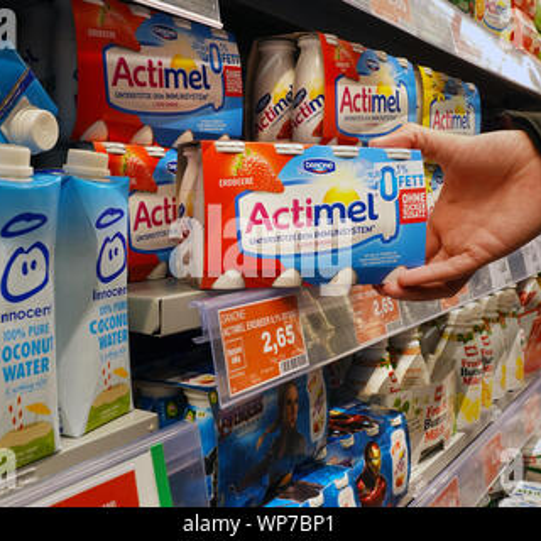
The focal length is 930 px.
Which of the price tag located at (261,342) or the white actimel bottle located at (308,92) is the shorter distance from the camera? The price tag.
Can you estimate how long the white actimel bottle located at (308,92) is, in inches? 3.6 inches.
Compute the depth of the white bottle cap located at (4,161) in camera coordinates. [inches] 21.3 inches.
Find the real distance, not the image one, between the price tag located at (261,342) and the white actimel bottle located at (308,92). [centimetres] 24.6 centimetres.
